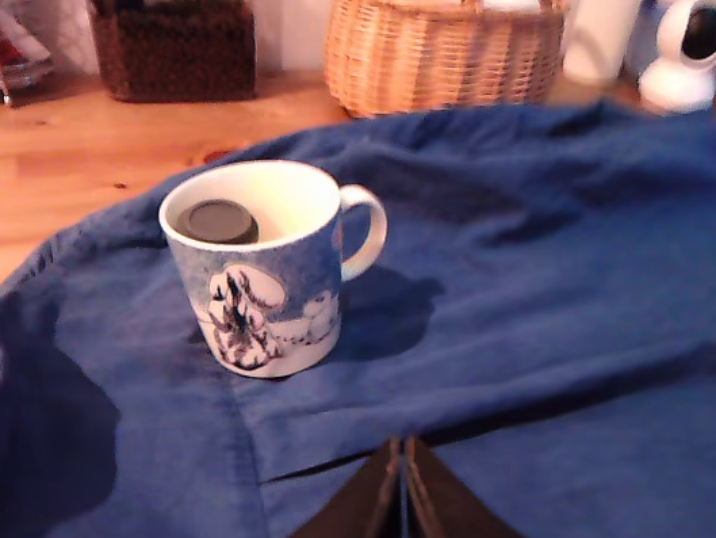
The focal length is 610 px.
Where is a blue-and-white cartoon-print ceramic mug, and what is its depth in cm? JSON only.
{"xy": [264, 270], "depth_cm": 26.2}
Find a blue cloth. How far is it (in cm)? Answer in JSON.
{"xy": [588, 331], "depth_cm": 36.0}
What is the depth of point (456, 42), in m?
0.512
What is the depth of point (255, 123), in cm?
57.8
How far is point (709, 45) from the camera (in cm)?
66.5
